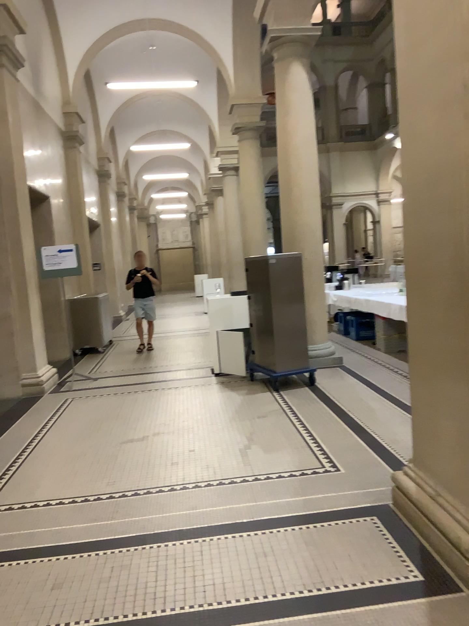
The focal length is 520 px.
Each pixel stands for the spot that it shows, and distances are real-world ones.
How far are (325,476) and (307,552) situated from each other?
88 cm

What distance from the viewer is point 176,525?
2898 mm

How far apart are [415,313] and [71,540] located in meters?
2.19

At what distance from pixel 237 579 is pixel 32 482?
195 centimetres

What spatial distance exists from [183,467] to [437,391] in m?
1.96

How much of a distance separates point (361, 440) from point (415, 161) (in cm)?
225

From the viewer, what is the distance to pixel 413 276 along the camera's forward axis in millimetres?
2676

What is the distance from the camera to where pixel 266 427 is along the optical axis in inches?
176

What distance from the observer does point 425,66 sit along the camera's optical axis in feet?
7.86

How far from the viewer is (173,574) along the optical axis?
244 cm

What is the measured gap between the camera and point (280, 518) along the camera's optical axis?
289 cm

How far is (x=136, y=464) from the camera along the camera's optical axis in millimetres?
3834

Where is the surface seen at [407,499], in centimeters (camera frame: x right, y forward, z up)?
(90, 273, -98)

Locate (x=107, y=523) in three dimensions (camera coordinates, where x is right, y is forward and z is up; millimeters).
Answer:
(-734, 2988, -1215)

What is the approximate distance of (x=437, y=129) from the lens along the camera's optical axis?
229cm

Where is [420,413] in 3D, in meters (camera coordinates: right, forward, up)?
(0.95, 2.68, -0.53)

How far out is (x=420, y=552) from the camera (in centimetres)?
247
